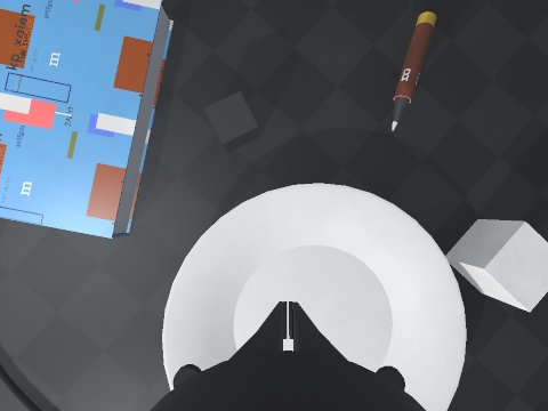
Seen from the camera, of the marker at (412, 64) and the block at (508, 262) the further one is the marker.
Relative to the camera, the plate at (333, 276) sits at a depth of 21 cm.
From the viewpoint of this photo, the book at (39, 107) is 19 cm away.
